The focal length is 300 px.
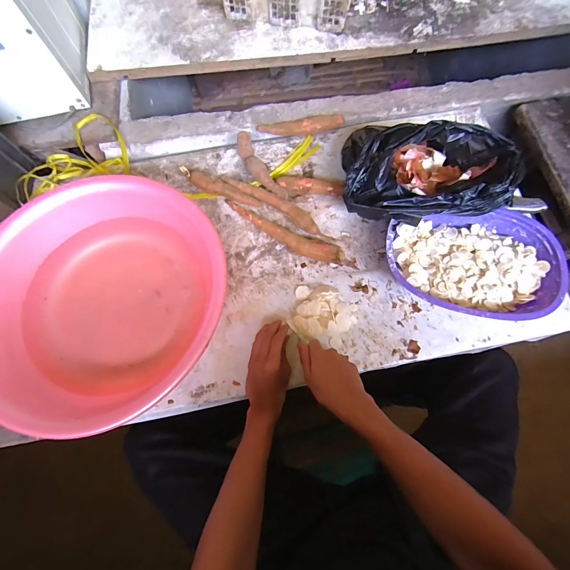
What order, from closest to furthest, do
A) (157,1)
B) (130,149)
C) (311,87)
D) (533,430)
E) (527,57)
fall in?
(130,149), (157,1), (527,57), (533,430), (311,87)

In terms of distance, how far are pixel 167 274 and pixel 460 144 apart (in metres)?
0.616

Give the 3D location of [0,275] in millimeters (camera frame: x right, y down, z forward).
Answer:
(-493, -16, 515)

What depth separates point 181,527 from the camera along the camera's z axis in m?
0.526

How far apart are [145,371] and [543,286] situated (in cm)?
72.3

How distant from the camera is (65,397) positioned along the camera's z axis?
1.547ft

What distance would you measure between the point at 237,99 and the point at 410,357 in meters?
1.480

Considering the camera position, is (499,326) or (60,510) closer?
(499,326)

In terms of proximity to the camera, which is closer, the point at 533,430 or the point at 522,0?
the point at 522,0

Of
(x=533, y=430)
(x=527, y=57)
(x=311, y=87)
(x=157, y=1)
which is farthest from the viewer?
(x=311, y=87)

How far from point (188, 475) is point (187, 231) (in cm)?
45.8

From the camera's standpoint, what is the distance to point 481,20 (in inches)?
30.33

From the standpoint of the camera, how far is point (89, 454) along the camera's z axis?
1.017m

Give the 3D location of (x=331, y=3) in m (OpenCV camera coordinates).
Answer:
(0.108, -0.652, 0.687)

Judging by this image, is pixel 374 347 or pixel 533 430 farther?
pixel 533 430

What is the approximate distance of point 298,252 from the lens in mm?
589

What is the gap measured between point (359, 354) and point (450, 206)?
0.317 m

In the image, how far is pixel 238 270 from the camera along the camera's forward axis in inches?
23.53

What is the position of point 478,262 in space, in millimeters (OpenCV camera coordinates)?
(357, -42, 548)

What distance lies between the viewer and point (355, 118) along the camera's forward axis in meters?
0.703

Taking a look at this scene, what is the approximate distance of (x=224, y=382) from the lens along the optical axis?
0.532m

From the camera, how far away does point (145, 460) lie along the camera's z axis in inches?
21.67

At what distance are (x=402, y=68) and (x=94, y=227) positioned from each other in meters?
1.642
